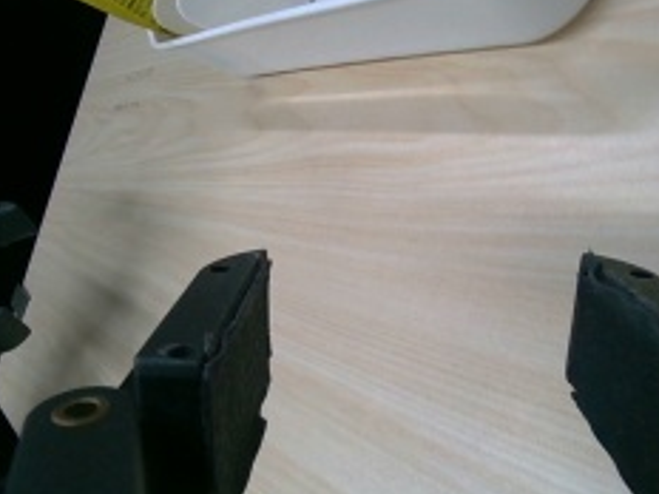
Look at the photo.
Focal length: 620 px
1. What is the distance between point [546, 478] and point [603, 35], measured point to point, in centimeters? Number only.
12.2
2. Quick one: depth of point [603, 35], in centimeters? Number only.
17.1
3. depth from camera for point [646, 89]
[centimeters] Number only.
15.7
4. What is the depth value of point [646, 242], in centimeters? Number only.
14.7
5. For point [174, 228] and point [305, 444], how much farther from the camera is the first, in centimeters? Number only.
13.2
